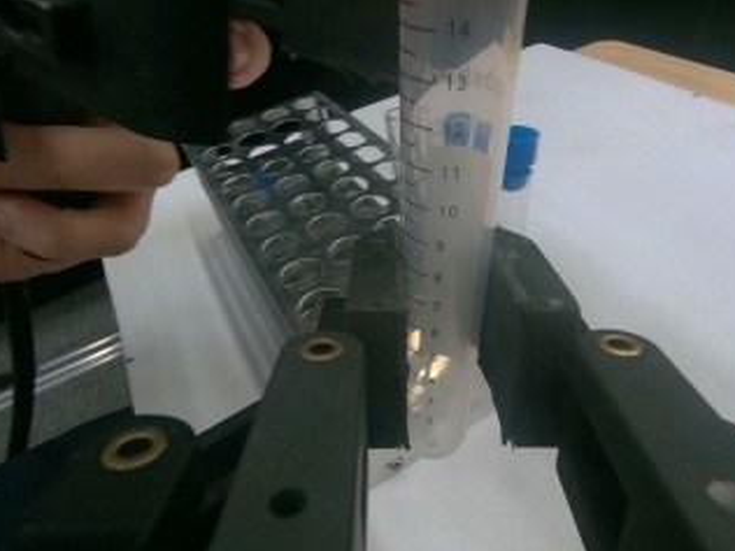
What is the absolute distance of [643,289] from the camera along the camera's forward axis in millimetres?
273

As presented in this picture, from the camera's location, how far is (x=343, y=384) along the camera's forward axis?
0.065 metres

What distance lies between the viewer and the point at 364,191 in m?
0.256

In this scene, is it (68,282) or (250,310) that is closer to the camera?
(250,310)

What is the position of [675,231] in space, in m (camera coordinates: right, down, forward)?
(0.193, -0.028, 0.302)

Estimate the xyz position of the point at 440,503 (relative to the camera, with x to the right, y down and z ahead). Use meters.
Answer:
(0.031, 0.095, 0.209)

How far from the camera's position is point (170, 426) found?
6.3 cm

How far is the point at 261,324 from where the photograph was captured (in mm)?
307

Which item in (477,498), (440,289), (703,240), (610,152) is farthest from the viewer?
(610,152)

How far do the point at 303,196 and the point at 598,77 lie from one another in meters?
0.367

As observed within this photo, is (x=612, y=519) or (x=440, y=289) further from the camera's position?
(x=440, y=289)

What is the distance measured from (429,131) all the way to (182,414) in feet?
0.793

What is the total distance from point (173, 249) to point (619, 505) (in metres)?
0.362

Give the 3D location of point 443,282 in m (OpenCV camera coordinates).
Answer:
(0.013, 0.001, 0.085)

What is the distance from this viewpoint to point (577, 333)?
0.076m

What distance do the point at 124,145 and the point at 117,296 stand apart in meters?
0.223

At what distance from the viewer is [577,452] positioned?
7.4cm

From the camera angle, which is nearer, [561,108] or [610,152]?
[610,152]

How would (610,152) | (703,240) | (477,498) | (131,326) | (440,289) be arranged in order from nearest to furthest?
(440,289) < (477,498) < (703,240) < (131,326) < (610,152)

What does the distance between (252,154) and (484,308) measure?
9.74 inches

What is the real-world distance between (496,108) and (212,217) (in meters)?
0.360

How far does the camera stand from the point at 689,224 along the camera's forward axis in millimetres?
305

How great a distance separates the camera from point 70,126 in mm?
156
